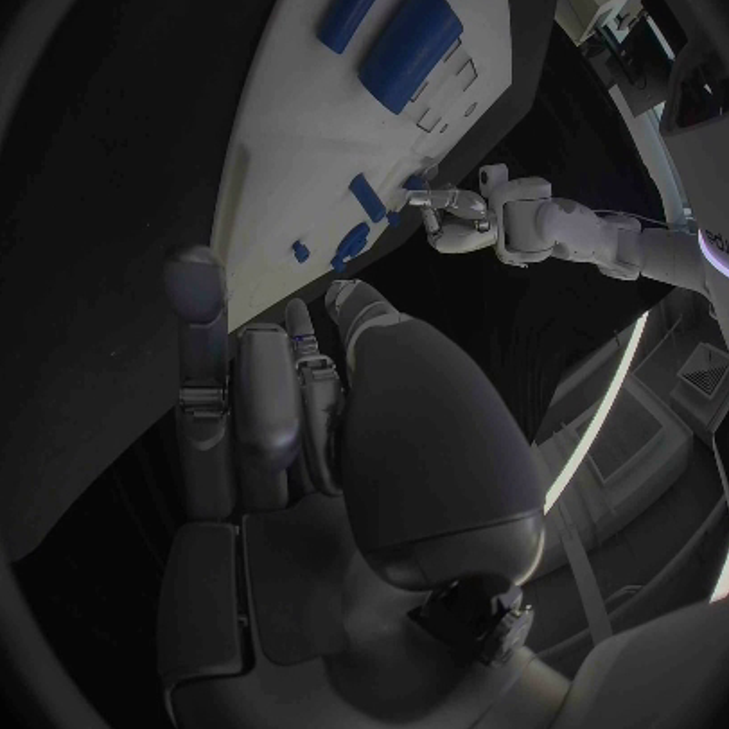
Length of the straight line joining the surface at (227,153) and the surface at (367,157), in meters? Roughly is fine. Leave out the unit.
0.12
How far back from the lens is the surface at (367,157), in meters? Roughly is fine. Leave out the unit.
0.17
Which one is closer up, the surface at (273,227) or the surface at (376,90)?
surface at (376,90)
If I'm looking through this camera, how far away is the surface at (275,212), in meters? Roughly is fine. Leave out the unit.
0.15
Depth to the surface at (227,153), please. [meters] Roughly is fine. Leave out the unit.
0.10
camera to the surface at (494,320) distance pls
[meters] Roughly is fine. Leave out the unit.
0.83
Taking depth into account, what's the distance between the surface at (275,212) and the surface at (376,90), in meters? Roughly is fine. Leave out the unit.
0.09
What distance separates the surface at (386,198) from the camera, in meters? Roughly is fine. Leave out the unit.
0.32
